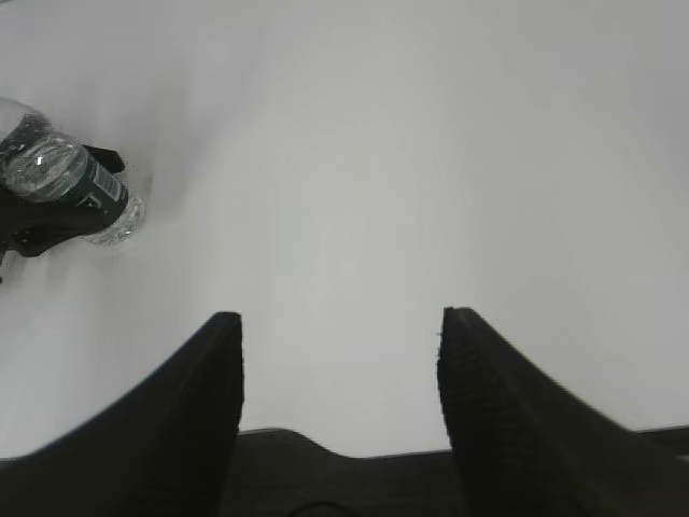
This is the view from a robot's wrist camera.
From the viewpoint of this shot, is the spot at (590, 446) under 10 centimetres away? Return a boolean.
True
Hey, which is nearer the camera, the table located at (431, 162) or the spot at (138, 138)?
The table located at (431, 162).
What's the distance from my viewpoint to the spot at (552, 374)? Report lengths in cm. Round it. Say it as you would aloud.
Thirty-three centimetres.
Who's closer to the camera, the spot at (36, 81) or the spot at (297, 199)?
The spot at (297, 199).
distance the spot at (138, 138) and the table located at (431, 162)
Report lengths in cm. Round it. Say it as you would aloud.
Twenty-eight centimetres.
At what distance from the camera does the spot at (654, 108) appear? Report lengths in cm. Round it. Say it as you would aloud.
Thirty-nine centimetres.
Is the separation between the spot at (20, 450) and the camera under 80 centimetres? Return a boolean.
True
